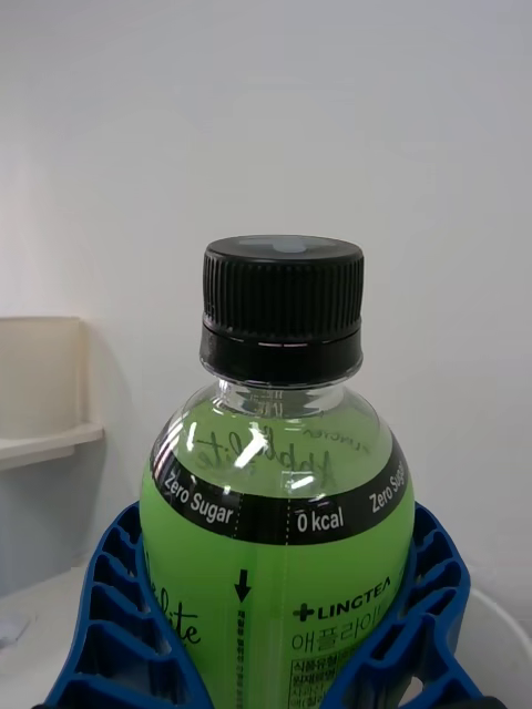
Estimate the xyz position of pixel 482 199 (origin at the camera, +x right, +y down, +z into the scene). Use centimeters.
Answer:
(18.5, -13.2, 36.7)

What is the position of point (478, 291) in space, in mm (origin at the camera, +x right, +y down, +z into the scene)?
(184, -55, 371)

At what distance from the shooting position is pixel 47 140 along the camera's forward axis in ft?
2.947

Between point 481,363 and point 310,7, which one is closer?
point 481,363

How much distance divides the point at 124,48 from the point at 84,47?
0.438ft

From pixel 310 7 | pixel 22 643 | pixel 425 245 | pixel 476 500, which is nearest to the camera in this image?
pixel 476 500

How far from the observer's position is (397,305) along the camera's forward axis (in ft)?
1.374

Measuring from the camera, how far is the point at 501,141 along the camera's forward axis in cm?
35.0

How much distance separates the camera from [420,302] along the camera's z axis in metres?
0.404

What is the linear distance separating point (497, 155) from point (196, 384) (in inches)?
18.86

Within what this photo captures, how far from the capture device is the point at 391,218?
418 millimetres

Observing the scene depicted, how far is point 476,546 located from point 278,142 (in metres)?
0.460

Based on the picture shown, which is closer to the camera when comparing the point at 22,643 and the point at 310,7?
the point at 310,7

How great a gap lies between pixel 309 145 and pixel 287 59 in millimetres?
102

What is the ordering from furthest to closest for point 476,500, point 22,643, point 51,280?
point 51,280 → point 22,643 → point 476,500

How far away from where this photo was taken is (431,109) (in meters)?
0.382

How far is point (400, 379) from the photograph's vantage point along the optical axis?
1.380 feet

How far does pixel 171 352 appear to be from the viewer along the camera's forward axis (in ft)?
2.309

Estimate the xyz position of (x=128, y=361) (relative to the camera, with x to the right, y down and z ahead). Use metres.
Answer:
(-0.251, 0.011, 0.799)

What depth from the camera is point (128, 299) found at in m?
0.775

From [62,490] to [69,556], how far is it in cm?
16.7

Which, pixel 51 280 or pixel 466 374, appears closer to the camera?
pixel 466 374

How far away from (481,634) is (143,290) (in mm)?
642
